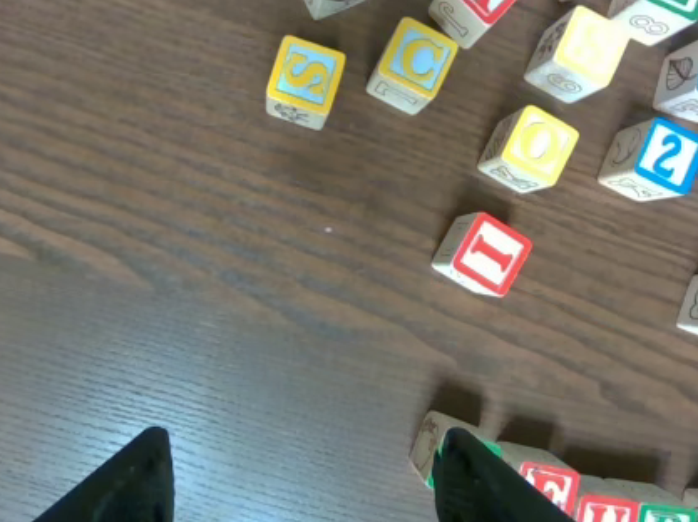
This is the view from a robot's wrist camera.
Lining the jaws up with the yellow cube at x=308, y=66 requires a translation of 0.00m to the right and 0.05m up.
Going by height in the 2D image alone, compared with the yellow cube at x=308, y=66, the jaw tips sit lower.
